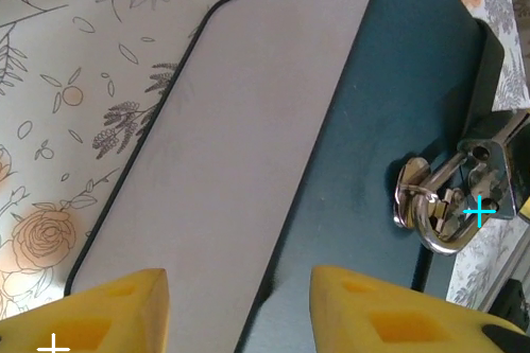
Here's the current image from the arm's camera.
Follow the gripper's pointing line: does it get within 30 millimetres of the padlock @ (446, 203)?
No

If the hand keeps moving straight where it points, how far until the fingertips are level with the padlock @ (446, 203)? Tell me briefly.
Roughly 42 millimetres ahead of the tips.

